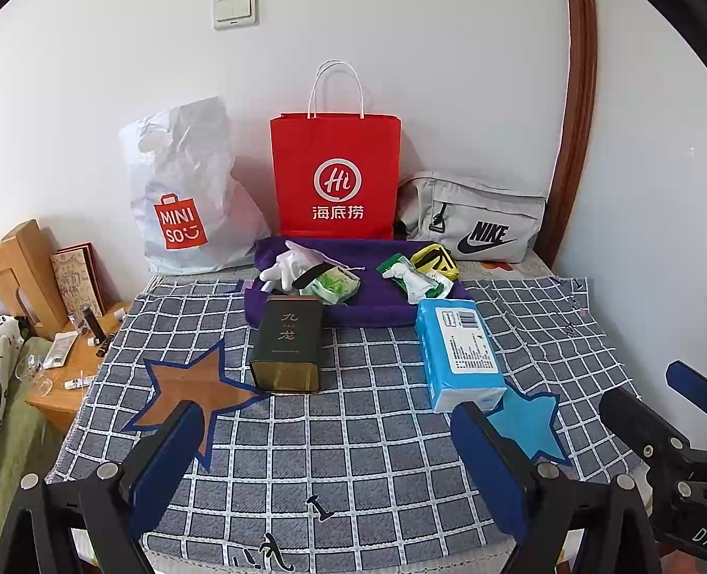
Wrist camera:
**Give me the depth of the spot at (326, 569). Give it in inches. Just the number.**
8

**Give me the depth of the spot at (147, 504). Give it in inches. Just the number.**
2

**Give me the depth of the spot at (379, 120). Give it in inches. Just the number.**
20

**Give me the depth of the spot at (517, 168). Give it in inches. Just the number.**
28

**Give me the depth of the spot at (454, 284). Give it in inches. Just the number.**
21

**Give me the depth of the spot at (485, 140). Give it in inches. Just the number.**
26

